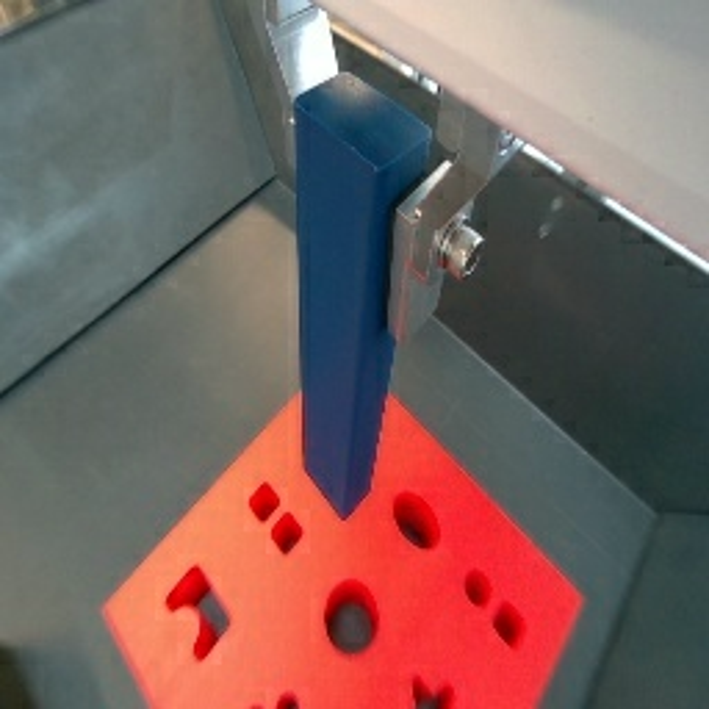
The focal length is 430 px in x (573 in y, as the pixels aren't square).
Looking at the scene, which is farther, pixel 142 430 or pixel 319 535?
pixel 142 430

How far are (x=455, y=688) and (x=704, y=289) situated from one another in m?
0.26

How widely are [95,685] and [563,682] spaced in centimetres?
34.0

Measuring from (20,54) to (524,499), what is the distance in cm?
56.6

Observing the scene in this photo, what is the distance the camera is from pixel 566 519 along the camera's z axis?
368 millimetres

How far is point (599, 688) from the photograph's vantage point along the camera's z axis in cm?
30.9

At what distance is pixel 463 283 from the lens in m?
0.42

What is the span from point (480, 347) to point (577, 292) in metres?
0.10

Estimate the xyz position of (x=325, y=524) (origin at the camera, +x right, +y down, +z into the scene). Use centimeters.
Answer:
(-1.5, 9.2, 31.2)

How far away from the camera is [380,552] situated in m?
0.30

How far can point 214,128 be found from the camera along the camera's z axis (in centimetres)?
51.1

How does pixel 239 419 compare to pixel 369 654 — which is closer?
pixel 369 654

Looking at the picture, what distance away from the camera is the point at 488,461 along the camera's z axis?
15.36 inches

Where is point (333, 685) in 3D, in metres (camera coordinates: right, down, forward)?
(-0.008, 0.155, 0.268)

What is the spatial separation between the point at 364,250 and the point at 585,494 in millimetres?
346

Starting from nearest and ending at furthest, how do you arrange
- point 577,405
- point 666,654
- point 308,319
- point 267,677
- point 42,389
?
point 308,319, point 267,677, point 666,654, point 577,405, point 42,389

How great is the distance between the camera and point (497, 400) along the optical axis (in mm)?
417

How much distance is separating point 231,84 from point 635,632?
57.3 centimetres

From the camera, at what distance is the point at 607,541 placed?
0.36 m

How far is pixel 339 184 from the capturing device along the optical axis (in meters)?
0.12

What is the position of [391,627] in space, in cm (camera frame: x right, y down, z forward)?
(3.0, 13.5, 28.3)

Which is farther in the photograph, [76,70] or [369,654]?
[76,70]

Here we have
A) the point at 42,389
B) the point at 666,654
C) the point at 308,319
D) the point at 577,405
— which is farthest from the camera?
the point at 42,389
